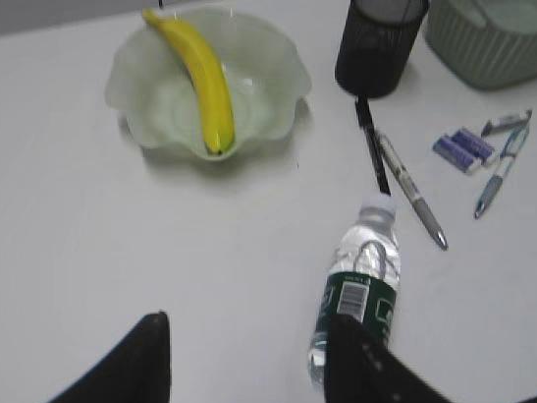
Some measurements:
What's the along-axis gap between the gripper tips and the barcode? Answer: Approximately 24.0 centimeters.
Which way is the barcode from the fingertips, left or right, and how far? Answer: 8.9 centimeters to the right.
Going 20 centimeters along the direction the fingers point: short of the bottle still? Answer: Yep.
How far left/right must the TCP travel to sit in line with the bottle? Answer: 10.1 centimeters to the right.
